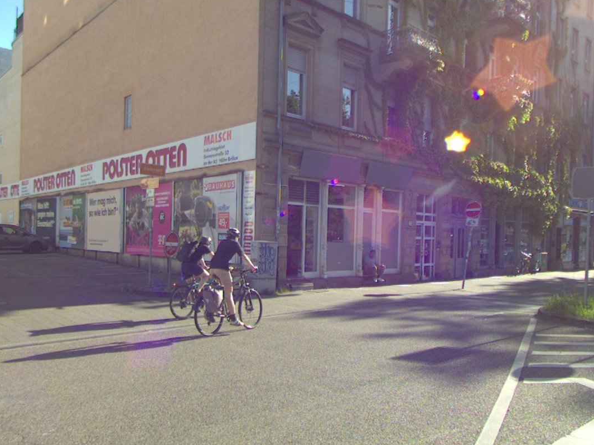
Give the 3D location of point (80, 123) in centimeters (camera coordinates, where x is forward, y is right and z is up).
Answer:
(2556, -1035, 459)

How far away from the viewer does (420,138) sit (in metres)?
21.9

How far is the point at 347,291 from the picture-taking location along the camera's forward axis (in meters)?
16.4

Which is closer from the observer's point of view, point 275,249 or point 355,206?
point 275,249

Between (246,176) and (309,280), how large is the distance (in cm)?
366

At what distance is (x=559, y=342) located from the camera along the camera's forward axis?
361 inches

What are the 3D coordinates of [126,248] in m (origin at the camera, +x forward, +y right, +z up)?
(21.14, -6.73, -0.97)

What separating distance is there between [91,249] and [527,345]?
66.3 ft

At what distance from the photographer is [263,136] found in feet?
51.3

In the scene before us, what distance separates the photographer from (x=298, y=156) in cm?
1669

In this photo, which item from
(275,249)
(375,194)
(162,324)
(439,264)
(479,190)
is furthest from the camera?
(479,190)

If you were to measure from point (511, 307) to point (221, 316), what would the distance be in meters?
7.96

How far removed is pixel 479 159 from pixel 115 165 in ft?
51.4

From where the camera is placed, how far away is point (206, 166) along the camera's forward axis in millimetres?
17369

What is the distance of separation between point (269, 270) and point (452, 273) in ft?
36.6

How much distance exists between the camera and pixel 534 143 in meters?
29.7

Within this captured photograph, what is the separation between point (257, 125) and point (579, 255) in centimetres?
2805

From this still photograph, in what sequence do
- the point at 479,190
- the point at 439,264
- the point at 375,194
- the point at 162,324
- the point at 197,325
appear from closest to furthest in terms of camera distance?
the point at 197,325 < the point at 162,324 < the point at 375,194 < the point at 439,264 < the point at 479,190

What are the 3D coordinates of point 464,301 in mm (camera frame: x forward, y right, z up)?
(15428, 4386, -2029)

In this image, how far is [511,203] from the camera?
1097 inches

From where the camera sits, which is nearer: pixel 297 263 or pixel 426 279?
pixel 297 263

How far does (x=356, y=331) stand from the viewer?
9.83m

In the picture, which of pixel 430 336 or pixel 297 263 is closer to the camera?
pixel 430 336
